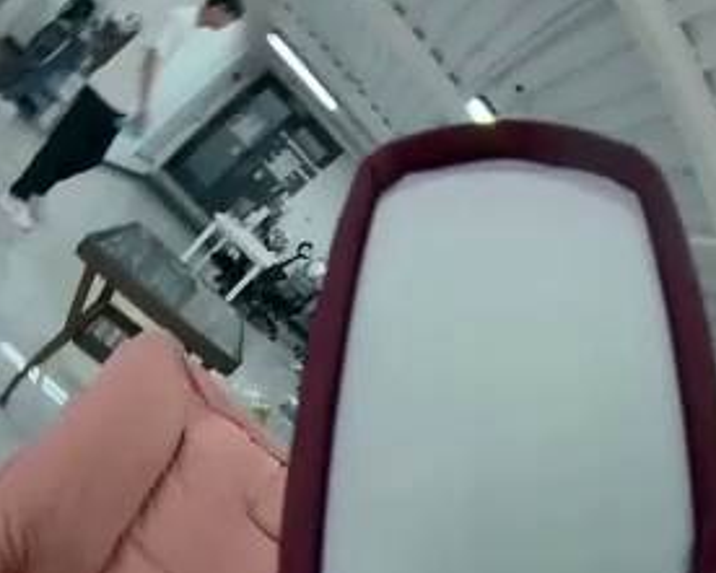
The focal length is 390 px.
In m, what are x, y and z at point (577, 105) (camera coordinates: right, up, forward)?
(1.269, 1.232, 2.254)

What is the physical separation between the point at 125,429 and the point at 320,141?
18.482 feet

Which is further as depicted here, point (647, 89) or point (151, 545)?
point (647, 89)

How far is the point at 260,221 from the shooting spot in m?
4.578

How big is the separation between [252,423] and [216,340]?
0.867 m

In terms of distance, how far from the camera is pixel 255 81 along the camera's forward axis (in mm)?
5474

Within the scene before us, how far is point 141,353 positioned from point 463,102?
350.2 cm

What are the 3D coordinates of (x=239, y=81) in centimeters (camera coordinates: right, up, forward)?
(-163.0, 271.4, 544.1)

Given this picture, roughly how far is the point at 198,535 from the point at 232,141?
572.3 centimetres

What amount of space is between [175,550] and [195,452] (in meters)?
0.126

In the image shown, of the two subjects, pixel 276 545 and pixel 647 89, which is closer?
pixel 276 545

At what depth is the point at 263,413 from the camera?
214.7 centimetres

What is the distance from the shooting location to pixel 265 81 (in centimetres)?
548.7

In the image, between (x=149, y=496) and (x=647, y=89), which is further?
(x=647, y=89)

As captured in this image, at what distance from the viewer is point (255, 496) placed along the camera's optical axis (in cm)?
47.3

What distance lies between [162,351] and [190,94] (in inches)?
214.95

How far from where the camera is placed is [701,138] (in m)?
1.378

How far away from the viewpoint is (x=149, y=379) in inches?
18.12

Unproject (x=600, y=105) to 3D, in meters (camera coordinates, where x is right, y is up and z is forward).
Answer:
(1.328, 1.179, 2.077)

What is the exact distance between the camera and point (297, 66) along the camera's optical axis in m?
4.679

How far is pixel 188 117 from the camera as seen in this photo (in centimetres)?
539.0
